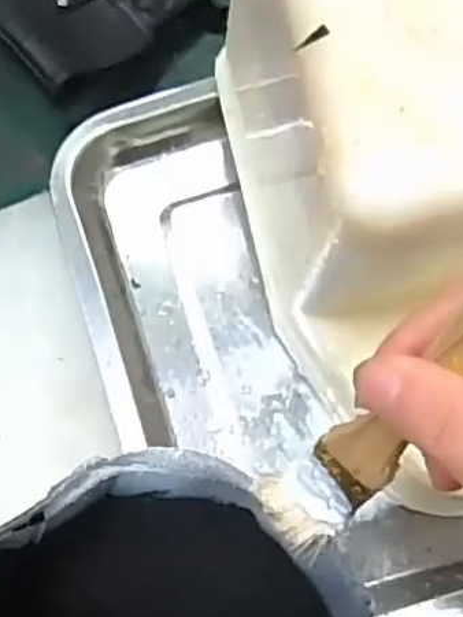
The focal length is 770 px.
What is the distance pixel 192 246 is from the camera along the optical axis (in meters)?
0.420

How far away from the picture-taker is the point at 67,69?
0.444 metres

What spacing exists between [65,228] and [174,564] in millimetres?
180

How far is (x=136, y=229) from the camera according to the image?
0.421m

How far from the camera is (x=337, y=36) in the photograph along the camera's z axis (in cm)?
25.3

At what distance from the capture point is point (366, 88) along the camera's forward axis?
0.819ft

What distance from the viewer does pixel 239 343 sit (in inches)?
15.71

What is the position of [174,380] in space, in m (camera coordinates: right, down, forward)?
(-0.030, 0.038, 0.395)

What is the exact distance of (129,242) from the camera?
41.9cm

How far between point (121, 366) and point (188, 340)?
0.133 feet

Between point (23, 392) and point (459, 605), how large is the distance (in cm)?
23.7

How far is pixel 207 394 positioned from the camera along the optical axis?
39.1 centimetres

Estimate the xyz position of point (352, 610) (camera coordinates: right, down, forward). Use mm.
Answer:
(41, 103, 255)

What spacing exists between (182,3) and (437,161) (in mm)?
297

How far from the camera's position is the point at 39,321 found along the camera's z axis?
0.406 m

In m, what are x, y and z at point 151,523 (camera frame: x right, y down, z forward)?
(-0.036, 0.097, 0.338)

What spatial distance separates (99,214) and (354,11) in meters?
0.198

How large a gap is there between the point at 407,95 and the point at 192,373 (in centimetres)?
18.8
